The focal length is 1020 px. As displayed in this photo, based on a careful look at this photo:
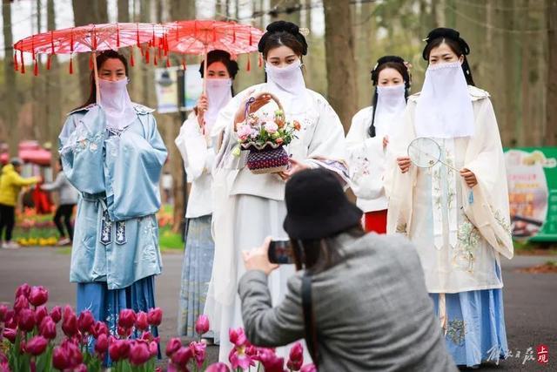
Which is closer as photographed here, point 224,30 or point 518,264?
point 224,30

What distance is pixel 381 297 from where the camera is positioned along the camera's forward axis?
3.57m

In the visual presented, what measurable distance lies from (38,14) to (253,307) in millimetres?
21284

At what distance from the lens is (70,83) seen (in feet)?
132

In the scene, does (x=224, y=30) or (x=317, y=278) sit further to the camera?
(x=224, y=30)

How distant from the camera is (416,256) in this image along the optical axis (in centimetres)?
372

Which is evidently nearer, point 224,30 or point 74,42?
point 74,42

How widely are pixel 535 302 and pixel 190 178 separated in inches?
181

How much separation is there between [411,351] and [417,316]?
0.42ft

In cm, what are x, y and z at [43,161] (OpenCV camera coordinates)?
(-1028, -106, 4447)

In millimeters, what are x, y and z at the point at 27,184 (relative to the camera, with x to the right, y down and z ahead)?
(-5339, -37, 21656)

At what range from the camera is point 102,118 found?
720 centimetres

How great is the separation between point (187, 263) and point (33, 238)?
15635 millimetres

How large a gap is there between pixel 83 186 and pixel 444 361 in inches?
157

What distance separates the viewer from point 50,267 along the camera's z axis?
1688 cm

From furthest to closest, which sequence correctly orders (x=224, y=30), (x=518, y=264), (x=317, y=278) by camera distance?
1. (x=518, y=264)
2. (x=224, y=30)
3. (x=317, y=278)

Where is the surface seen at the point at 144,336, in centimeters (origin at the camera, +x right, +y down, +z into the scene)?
(-62, 69, 468)

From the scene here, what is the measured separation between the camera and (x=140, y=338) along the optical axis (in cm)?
483

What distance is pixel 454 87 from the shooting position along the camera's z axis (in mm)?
7145

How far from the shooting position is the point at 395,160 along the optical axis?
7297 mm

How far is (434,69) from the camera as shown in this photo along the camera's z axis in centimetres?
714

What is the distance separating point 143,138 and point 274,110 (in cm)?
163

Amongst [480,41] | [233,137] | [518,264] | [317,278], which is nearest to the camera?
[317,278]
